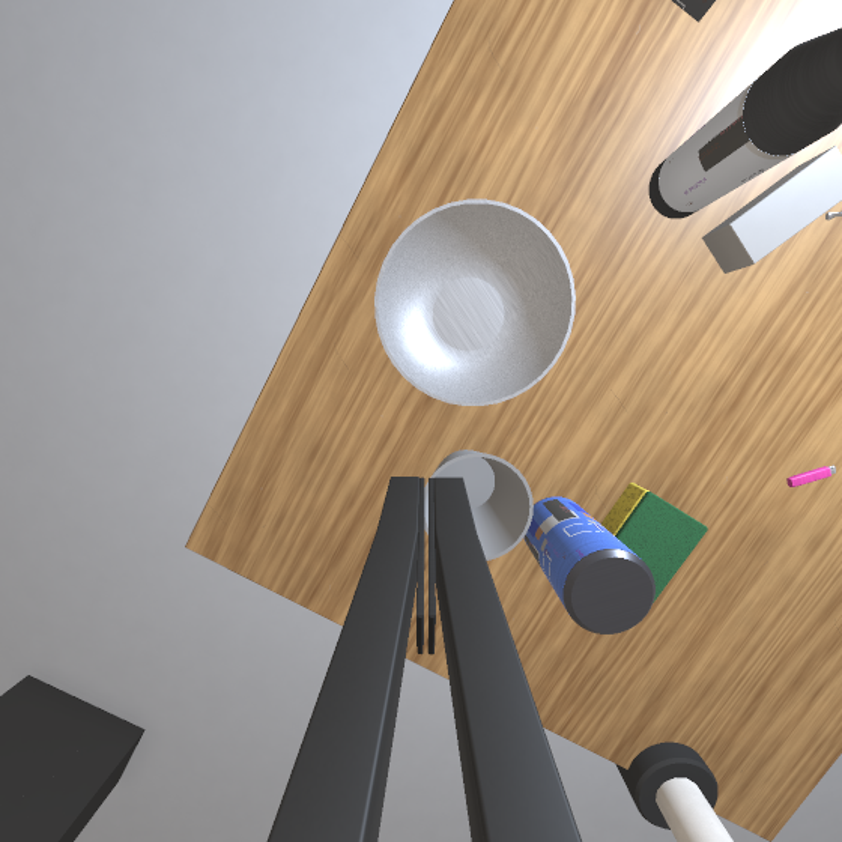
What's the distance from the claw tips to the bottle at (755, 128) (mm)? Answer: 321
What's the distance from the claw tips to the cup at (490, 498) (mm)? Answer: 272
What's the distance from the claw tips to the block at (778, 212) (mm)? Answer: 411
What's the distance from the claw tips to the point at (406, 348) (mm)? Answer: 242
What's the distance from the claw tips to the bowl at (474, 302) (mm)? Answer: 278
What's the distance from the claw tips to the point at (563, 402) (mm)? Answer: 291
